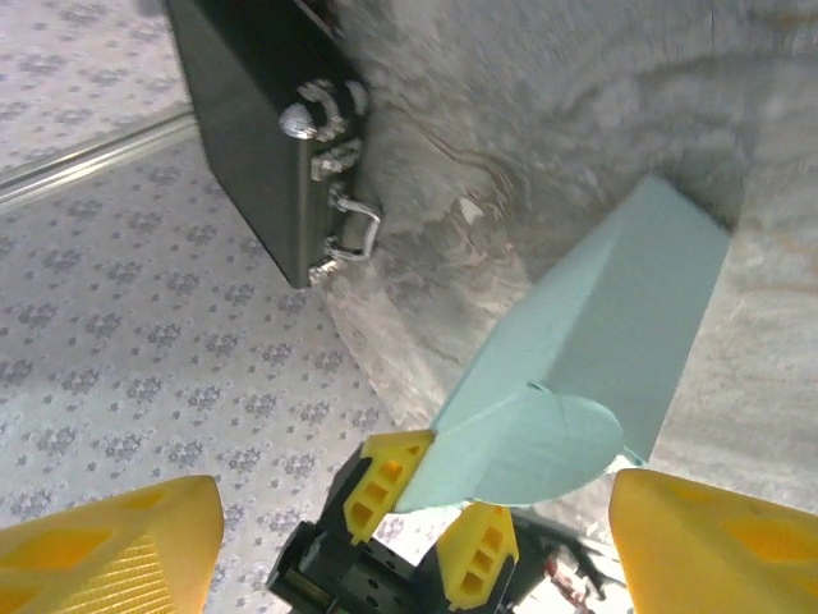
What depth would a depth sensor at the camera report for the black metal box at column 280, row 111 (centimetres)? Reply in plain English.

It's 32.2 centimeters away.

